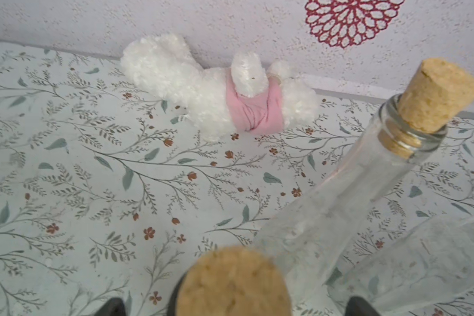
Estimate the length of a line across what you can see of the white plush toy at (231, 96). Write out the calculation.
Physical span: about 29.7 cm
Opposite edges: (124, 71), (315, 116)
Apparent span = sqrt((315 - 124)^2 + (116 - 71)^2) = 196 px
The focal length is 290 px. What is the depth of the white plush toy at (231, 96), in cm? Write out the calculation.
Depth = focal length * physical span / apparent span = 290 * 29.7 / 196 = 43.9 cm
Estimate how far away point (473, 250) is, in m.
0.219
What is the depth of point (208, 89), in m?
0.432
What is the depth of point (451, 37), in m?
0.555
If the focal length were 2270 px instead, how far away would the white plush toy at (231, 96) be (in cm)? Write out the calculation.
Depth = focal length * physical span / apparent span = 2270 * 29.7 / 196 = 344.0 cm
